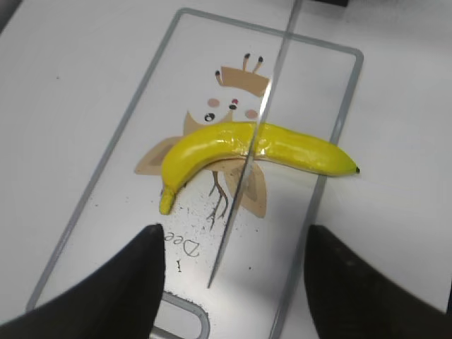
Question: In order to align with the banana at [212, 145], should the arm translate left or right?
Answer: Left

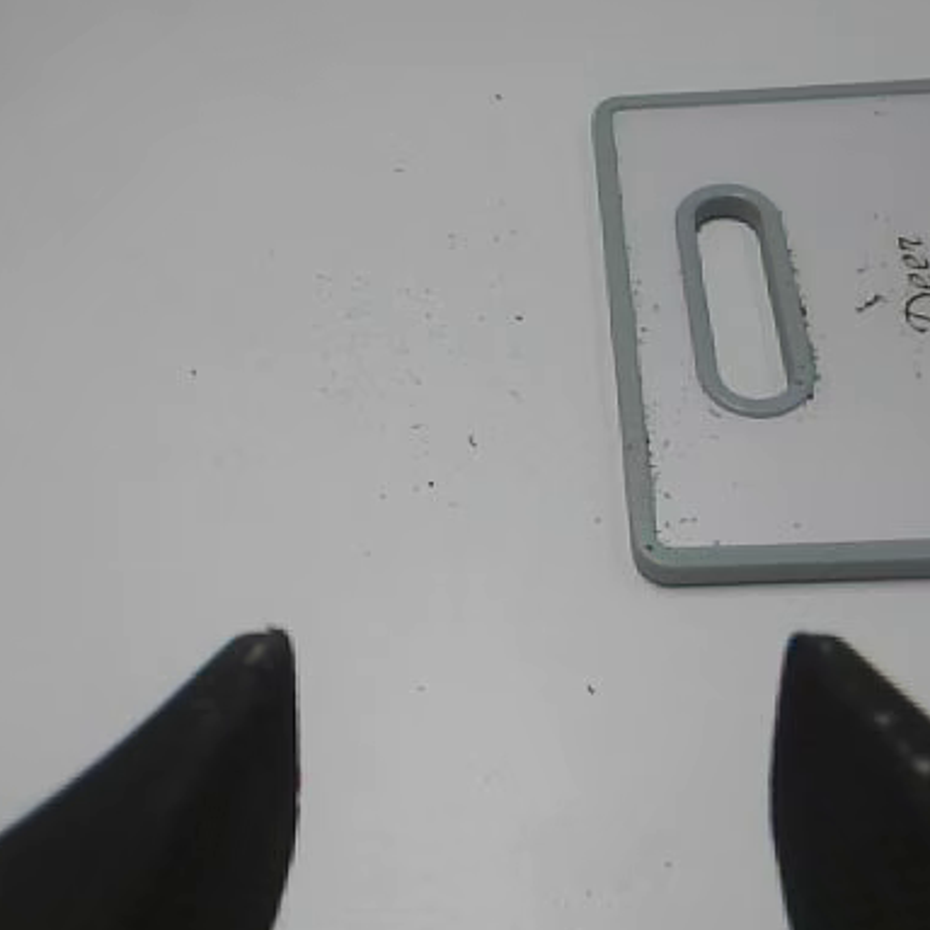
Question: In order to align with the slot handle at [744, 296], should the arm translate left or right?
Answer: Right

